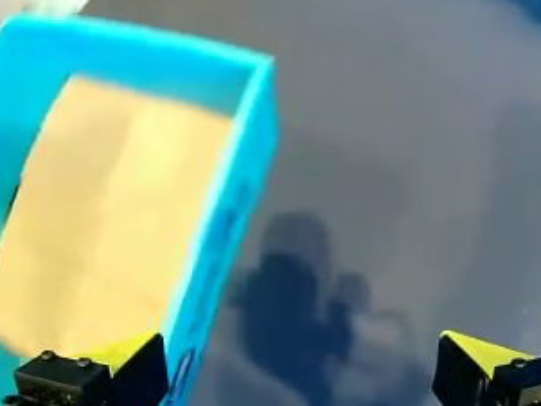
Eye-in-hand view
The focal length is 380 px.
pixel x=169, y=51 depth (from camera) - 28.5 centimetres
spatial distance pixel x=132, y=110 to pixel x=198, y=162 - 10.7 centimetres
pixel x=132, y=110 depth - 41.1 centimetres
